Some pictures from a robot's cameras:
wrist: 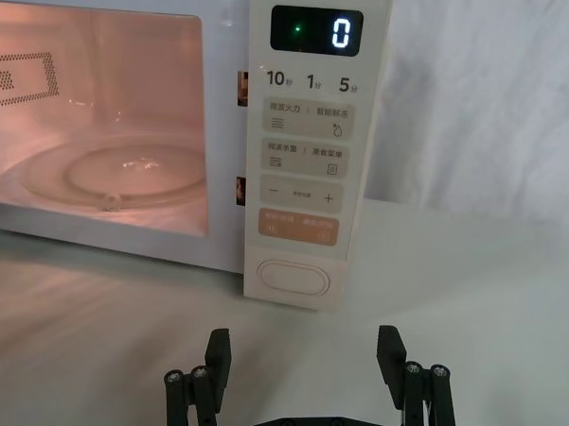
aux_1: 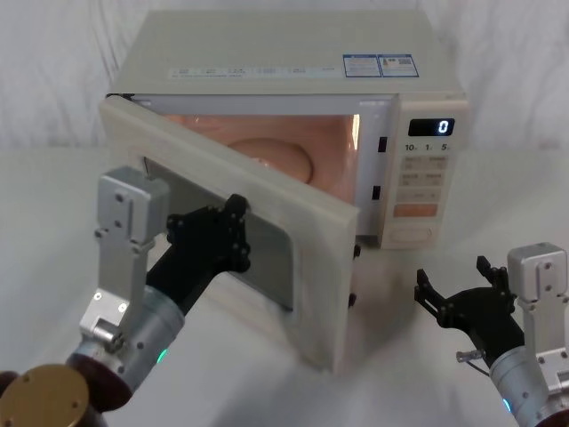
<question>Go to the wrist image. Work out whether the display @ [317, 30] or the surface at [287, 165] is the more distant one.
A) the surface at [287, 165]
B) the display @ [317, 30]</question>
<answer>A</answer>
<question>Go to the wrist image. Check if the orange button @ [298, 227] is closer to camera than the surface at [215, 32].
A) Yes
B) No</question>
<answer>B</answer>
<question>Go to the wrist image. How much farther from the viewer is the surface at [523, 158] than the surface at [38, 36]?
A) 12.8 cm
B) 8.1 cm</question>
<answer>B</answer>
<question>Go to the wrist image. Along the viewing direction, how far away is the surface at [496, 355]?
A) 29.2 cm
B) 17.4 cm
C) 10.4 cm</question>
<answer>A</answer>
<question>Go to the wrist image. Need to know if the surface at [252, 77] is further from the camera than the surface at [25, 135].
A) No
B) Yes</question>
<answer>A</answer>
